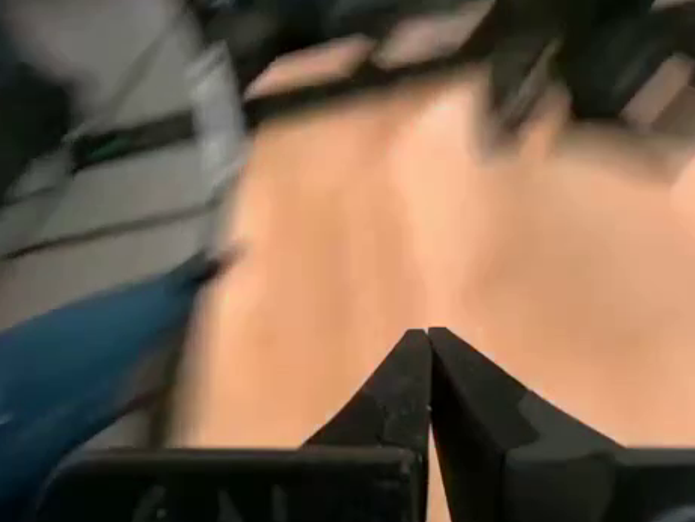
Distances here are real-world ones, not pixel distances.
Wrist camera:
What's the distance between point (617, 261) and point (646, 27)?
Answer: My estimate is 16.3 cm.
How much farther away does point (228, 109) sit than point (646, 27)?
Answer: By about 34.9 cm.
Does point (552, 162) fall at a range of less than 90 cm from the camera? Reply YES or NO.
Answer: YES
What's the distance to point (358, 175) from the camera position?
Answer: Maybe 51.9 cm.
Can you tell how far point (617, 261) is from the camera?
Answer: Approximately 35.2 cm.
